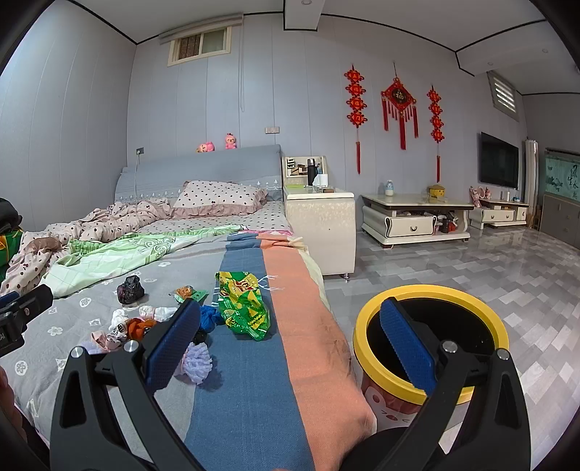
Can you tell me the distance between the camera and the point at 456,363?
0.165 ft

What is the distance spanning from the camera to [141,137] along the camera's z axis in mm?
2208

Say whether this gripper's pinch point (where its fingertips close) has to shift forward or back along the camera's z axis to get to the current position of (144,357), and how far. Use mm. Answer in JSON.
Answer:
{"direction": "back", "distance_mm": 71}

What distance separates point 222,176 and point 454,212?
2.732 meters

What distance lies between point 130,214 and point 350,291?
1839 mm

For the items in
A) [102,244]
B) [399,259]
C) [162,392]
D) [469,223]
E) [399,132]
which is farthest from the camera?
[469,223]

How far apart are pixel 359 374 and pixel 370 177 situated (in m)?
2.587

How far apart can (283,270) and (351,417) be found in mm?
418

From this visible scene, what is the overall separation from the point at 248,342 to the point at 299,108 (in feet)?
8.365

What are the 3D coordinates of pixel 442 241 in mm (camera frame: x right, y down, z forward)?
(1777, 67, 2181)

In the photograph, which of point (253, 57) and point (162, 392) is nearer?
point (162, 392)

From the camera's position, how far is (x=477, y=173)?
2579 millimetres

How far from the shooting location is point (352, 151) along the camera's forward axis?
244.7 centimetres

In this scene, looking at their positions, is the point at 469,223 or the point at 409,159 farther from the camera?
the point at 469,223

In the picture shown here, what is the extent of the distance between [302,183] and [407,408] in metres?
2.160

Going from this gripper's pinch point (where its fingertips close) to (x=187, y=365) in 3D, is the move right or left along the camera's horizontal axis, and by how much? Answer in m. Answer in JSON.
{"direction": "left", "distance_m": 0.136}

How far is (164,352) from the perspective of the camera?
0.066m

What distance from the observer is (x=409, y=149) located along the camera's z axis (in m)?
2.457

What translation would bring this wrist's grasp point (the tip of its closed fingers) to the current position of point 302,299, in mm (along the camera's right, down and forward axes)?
(22, 97, 327)

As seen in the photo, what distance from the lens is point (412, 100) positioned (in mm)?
2256

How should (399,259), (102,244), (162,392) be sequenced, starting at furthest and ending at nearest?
(399,259)
(102,244)
(162,392)

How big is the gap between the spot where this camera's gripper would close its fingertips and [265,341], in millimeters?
237

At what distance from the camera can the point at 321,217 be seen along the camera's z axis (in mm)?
1435

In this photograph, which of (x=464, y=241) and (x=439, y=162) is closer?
(x=464, y=241)

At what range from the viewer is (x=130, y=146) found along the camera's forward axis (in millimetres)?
2219

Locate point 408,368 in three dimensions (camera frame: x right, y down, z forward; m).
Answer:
(0.049, 0.056, 0.072)

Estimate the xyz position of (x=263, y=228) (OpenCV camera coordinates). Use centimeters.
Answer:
(-15.3, -3.9, 122.7)
